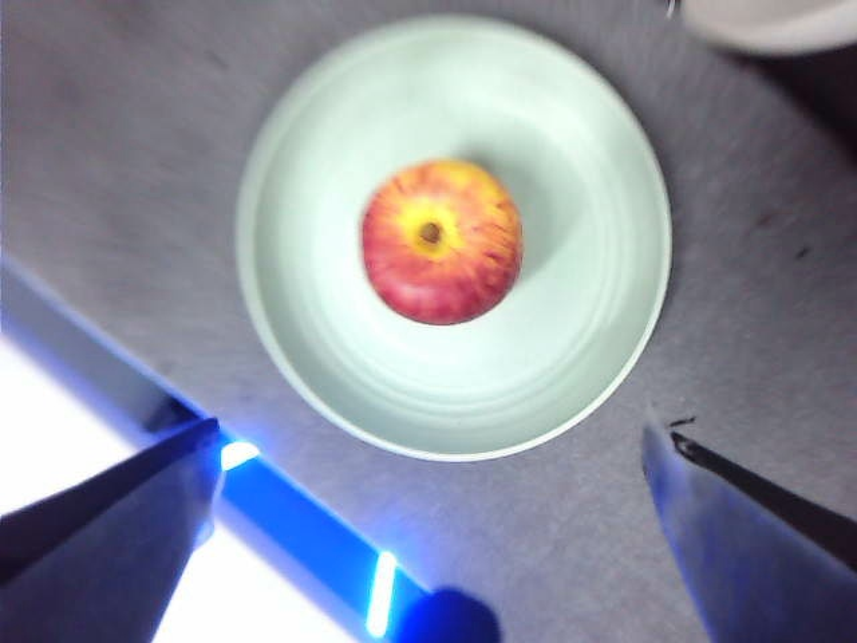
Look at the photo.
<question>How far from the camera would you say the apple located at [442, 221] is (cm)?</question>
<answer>The depth is 23.6cm.</answer>
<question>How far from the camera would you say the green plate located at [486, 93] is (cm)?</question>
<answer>The depth is 28.7cm.</answer>
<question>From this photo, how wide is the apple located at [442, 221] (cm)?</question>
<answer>It's about 6.4cm across.</answer>
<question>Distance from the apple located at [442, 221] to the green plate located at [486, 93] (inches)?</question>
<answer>Roughly 3.5in in a straight line.</answer>
